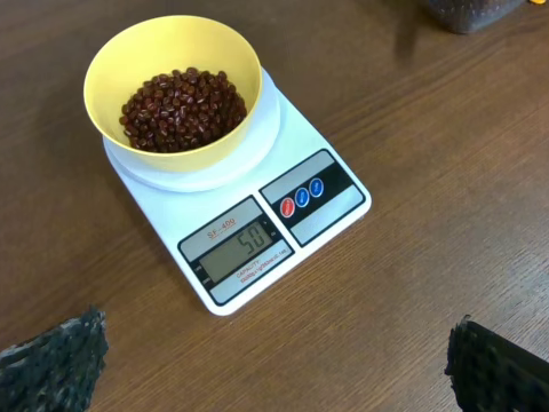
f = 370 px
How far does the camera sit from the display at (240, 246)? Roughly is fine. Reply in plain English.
The depth of the display at (240, 246) is 28 centimeters.
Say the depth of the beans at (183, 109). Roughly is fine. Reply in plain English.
The camera is separated from the beans at (183, 109) by 28 centimeters.
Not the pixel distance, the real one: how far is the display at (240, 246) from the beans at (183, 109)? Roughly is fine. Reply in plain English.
The real-world distance between the display at (240, 246) and the beans at (183, 109) is approximately 11 centimeters.
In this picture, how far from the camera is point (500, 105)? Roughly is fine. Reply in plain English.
Measured from the camera, point (500, 105) is 36 centimeters away.
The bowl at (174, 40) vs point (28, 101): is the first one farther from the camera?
no
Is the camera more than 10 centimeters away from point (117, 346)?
yes
